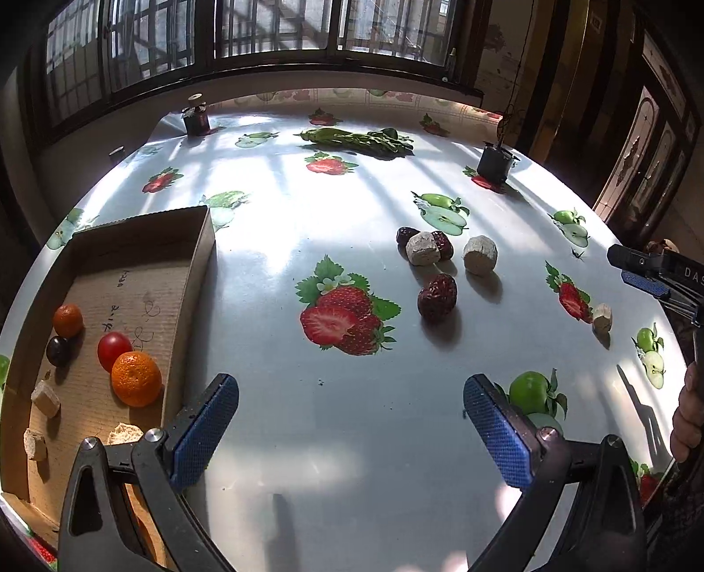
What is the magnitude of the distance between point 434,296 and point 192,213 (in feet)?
0.731

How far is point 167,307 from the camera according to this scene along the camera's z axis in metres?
0.183

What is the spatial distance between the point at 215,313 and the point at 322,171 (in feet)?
0.810

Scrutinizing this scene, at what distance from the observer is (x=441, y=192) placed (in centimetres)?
34.8

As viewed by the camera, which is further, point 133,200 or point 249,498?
point 133,200

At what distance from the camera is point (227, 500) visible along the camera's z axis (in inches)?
4.17

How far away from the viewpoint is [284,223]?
0.265 meters

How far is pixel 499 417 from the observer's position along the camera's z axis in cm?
7.4

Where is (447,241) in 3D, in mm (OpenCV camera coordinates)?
(89, -42, 243)

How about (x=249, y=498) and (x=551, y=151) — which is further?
(x=551, y=151)

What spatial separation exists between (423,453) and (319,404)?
7.1cm

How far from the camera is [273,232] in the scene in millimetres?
255

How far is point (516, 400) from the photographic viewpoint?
0.531 ft

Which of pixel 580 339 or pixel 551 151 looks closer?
pixel 580 339

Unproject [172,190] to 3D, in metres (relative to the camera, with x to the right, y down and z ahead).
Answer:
(-0.252, -0.138, 0.306)

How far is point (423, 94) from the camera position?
103.9cm

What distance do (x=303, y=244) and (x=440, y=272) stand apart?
0.128m

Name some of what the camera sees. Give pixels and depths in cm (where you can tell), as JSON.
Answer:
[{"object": "cardboard box", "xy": [144, 246], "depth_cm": 22.0}, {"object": "red tomato", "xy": [115, 349]}, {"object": "loose red date", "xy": [436, 296], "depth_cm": 19.1}, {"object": "beige chunk", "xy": [423, 249], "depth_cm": 22.2}, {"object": "rounder chunk", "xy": [480, 261], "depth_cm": 22.9}]
